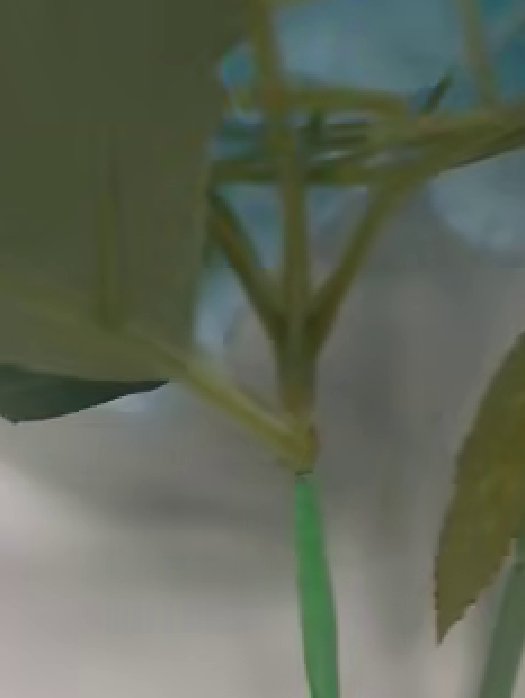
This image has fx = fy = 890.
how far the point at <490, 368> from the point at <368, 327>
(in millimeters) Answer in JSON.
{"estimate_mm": 25}

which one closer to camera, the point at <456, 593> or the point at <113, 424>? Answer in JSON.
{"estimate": "point at <456, 593>"}

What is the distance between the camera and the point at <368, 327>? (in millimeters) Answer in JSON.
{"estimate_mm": 159}

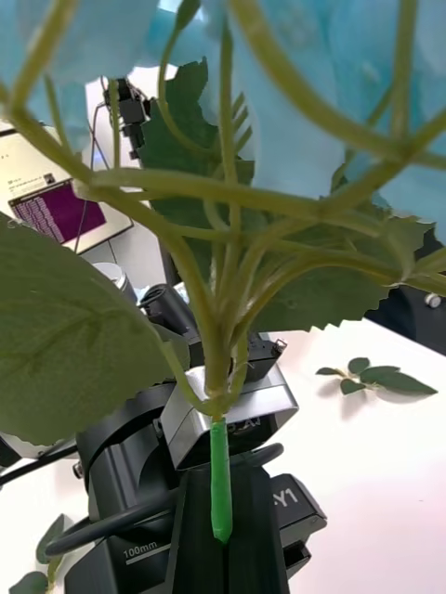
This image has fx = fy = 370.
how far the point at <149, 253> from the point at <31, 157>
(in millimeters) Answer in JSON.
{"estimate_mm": 815}

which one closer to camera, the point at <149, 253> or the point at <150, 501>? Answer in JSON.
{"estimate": "point at <150, 501>"}

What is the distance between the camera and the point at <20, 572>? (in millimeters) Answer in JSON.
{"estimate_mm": 466}

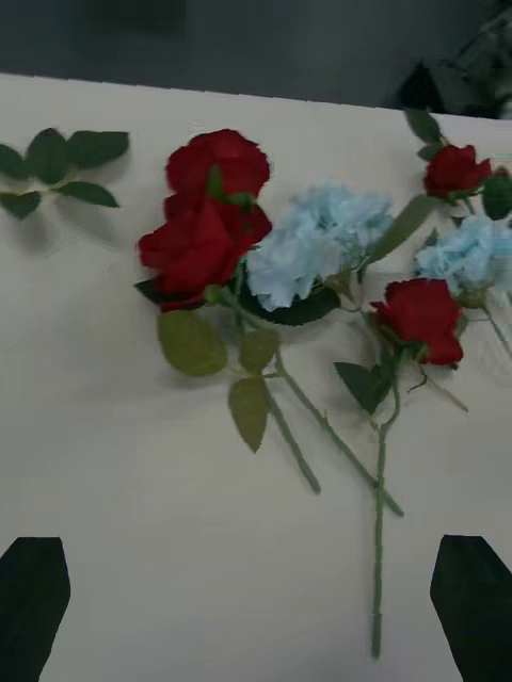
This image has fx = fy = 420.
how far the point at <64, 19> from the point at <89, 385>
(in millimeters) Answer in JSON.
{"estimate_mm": 1730}

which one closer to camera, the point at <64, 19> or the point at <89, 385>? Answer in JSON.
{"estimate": "point at <89, 385>"}

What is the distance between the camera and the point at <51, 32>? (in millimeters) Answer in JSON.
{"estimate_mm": 1403}

